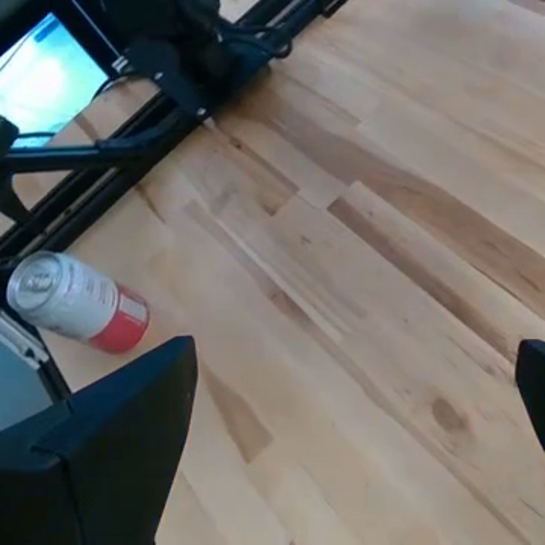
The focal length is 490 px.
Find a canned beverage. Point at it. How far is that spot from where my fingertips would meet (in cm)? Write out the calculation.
Where the fingertips would meet: pixel (370, 356), depth: about 10.9 cm
Canned beverage: pixel (65, 297), depth: about 40.4 cm
Forward = object depth - fingertip depth = 40.4 - 10.9 = 29.5 cm
Right of the fingertips: about -22.3 cm
Down from the fingertips: about 0.2 cm
Total distance = sqrt(forward^2 + right^2 + down^2) = sqrt(29.5^2 + (-22.3)^2 + 0.2^2) = 37.0 cm
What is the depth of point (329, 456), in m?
0.401
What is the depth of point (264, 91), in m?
0.595
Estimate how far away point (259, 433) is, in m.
0.426
